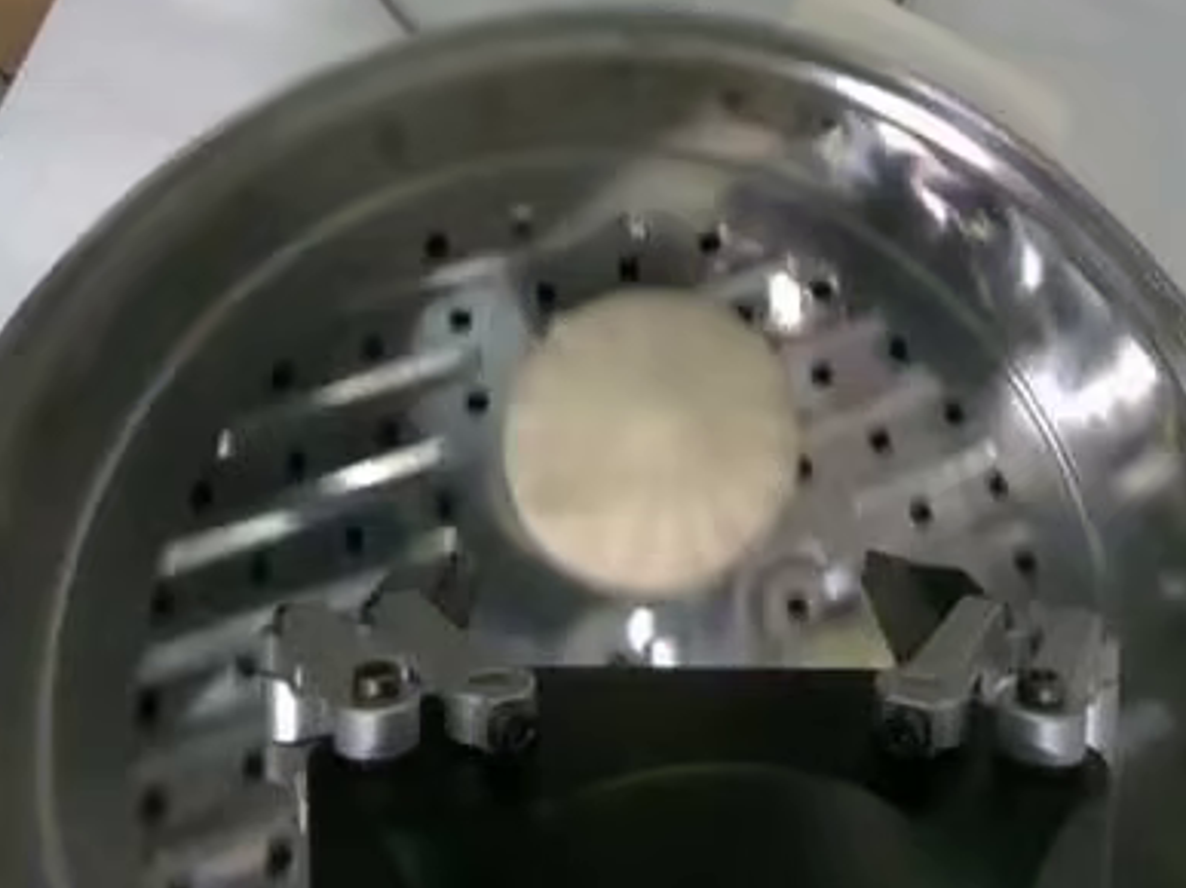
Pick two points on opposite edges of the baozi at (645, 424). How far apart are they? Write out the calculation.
Physical size ≈ 8.0 cm
Endpoints: (628, 599), (659, 285)
Apparent size = √((659 - 628)² + (599 - 285)²) = 316 px
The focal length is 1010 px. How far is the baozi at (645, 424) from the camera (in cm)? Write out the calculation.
Distance = focal length · physical size / apparent size = 1010 · 8.0 / 316 = 25.6 cm
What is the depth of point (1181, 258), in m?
0.476
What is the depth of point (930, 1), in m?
0.479
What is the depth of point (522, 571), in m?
0.266
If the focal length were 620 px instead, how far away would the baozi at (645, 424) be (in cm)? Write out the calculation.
Distance = focal length · physical size / apparent size = 620 · 8.0 / 316 = 15.7 cm
